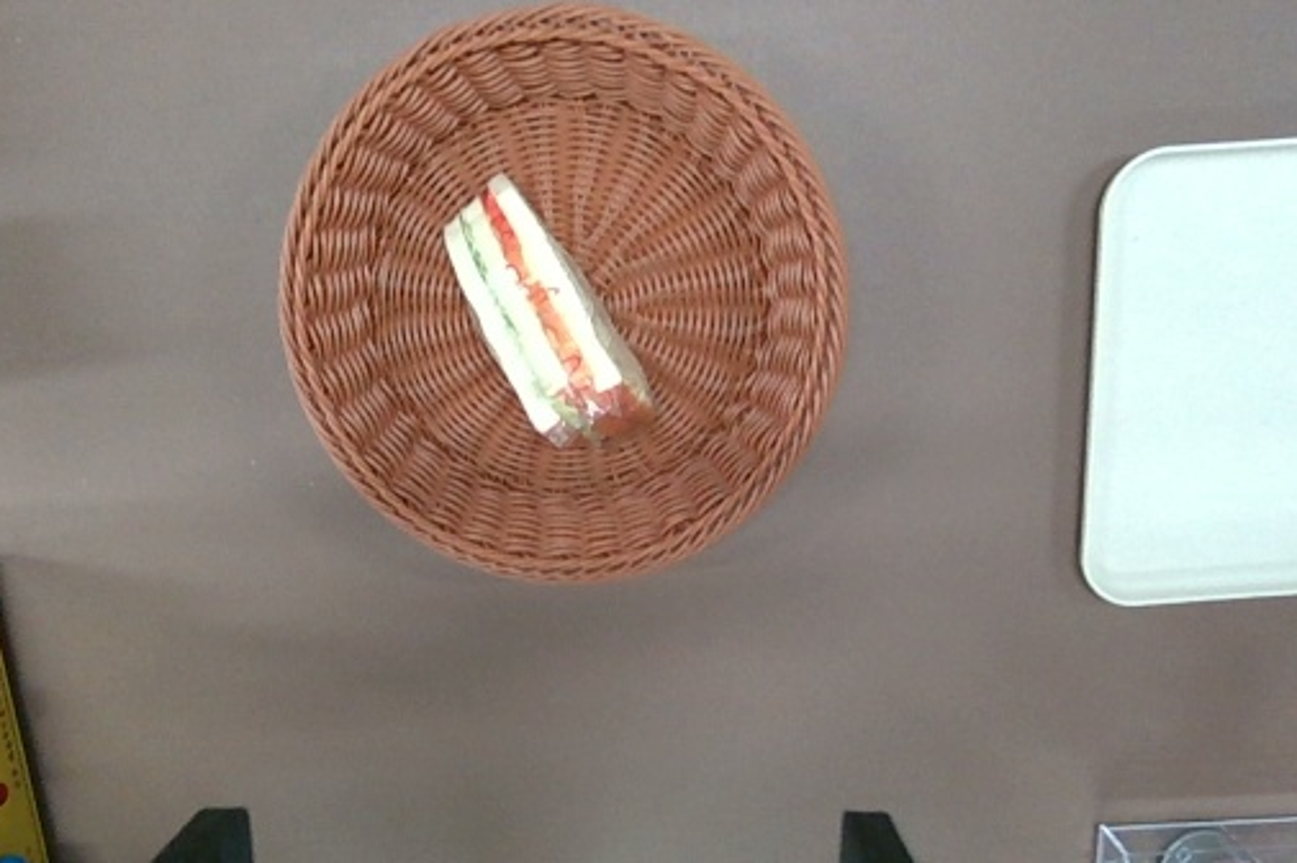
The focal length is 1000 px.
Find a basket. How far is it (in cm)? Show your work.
Pixel: (378, 186)
Opposite edges: (562, 6), (562, 579)
Span in the image = 579 - 6 = 573 px
Physical span ~ 28.8 cm
Depth = focal length * physical span / span in the image = 1000 * 28.8 / 573 = 50.3 cm
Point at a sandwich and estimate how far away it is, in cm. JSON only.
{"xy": [545, 314], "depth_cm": 46.9}
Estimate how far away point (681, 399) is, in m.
0.565
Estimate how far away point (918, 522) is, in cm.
60.0
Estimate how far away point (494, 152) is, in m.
0.530
